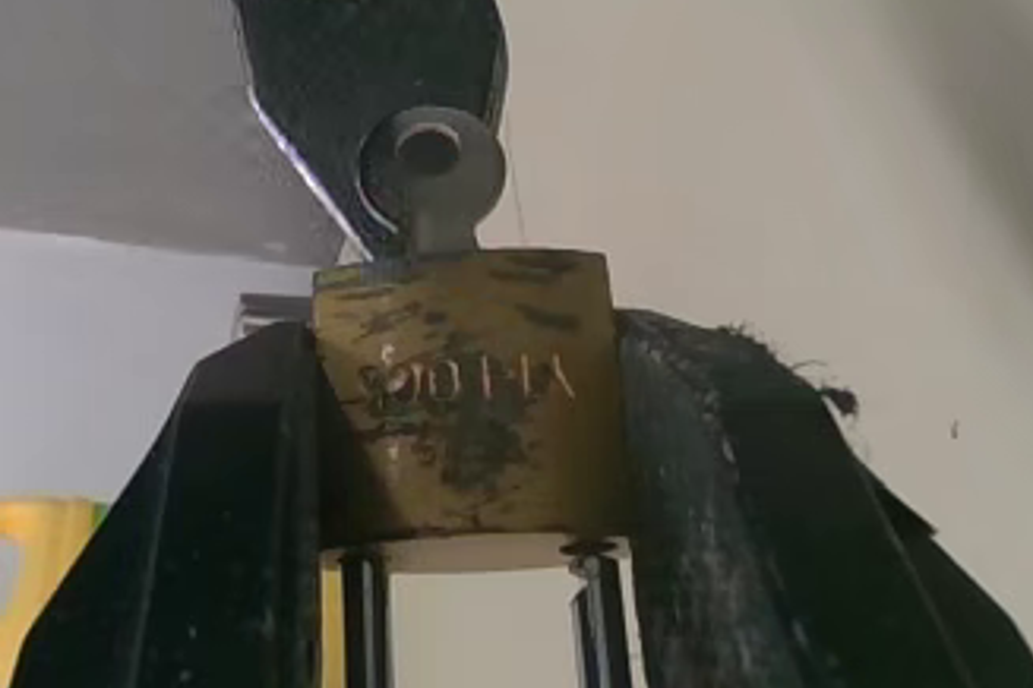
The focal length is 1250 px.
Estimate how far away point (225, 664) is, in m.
0.062
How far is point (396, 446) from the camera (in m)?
0.089
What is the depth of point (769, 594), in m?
0.064
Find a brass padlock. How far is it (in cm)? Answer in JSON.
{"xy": [469, 361], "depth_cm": 9.1}
